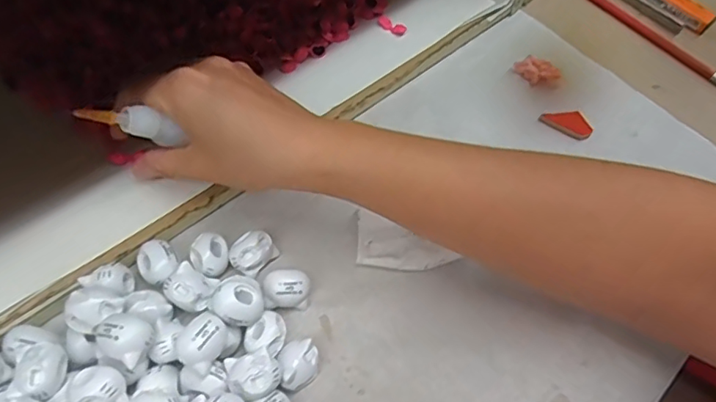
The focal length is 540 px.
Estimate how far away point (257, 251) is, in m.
0.298
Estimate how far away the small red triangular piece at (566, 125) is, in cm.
39.6
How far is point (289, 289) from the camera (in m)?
0.288
